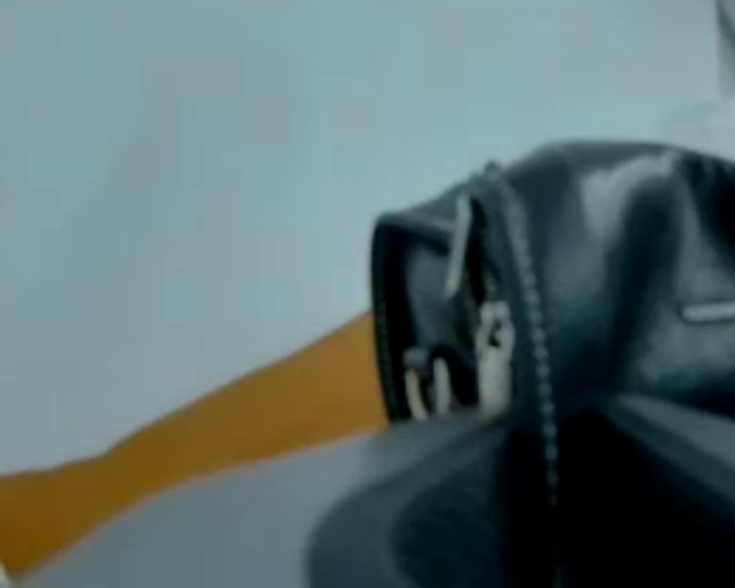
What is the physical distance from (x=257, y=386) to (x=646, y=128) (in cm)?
123.5

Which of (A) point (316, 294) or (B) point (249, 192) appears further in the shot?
(A) point (316, 294)

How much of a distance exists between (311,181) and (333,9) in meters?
0.236

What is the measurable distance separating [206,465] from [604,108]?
3.524 feet

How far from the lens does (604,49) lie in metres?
0.860

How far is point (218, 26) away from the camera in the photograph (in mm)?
465

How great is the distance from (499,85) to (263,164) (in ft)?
1.489

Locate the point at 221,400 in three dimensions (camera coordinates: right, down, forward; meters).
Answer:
(-0.170, 0.123, 0.532)

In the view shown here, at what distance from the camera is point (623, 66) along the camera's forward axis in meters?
0.922

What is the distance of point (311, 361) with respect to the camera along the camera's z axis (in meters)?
0.582

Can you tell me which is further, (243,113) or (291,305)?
(291,305)

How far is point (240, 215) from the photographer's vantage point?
21.00 inches

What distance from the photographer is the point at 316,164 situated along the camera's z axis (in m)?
0.568

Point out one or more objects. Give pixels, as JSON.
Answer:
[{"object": "backpack", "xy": [699, 288]}]

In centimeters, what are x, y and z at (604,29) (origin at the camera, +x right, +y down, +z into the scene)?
(57.2, -69.7, 84.6)

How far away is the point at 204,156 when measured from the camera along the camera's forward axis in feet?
1.630

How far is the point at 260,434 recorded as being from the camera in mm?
501

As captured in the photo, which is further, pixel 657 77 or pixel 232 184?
pixel 657 77
